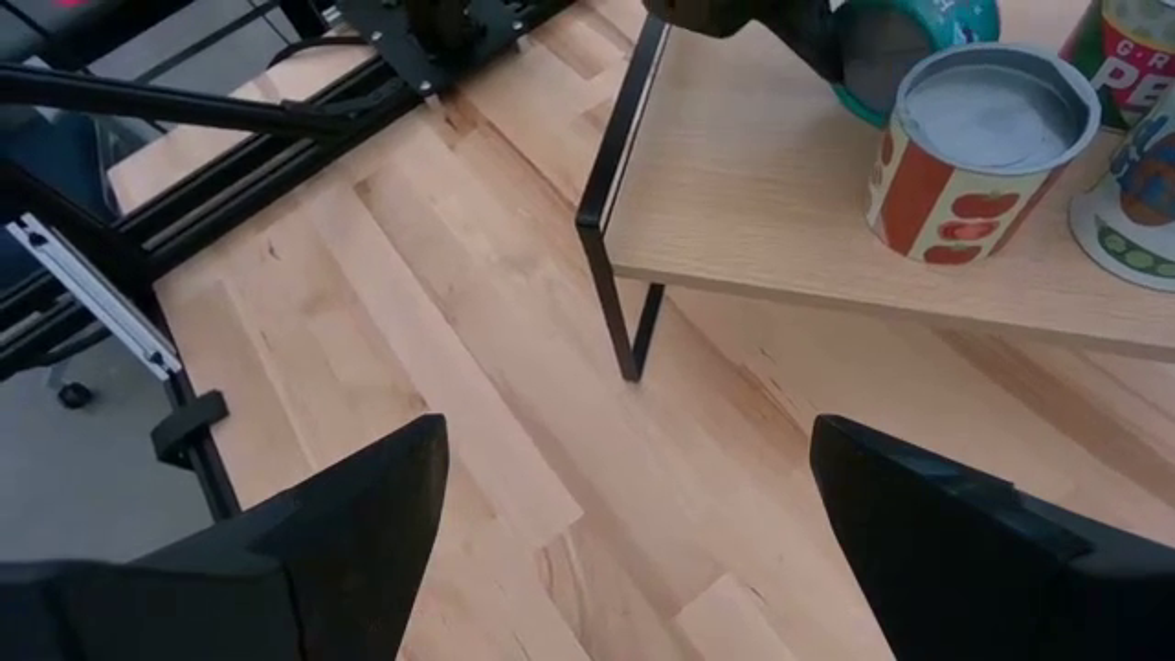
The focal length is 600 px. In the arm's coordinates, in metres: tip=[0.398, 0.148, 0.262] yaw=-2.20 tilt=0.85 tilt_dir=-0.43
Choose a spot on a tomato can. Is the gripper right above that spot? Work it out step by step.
Tomato can: at (964, 149)
Spot straight below the gripper: (706, 571)
Gap right in the picture ≈ 0.113 m
Gap up in the picture ≈ 0.124 m
Picture right, in the arm's axes = (cos(yaw), sin(yaw)) = (cos(-2.20), sin(-2.20)) = (-0.589, -0.808)
Picture up, in the arm's axes = (-sin(yaw), cos(yaw)) = (0.808, -0.589)
Move = gap right × picture right + gap up × picture up = 0.113 × (-0.589, -0.808) + 0.124 × (0.808, -0.589) = (0.034, -0.164) m
Target = tip + move = (0.398, 0.148) + (0.034, -0.164) = (0.432, -0.016) m
Distance to move = √(0.034² + (-0.164)²) = 0.167 m
Lined up (within 0.02 m)? 0.167 ≥ 0.02, so no
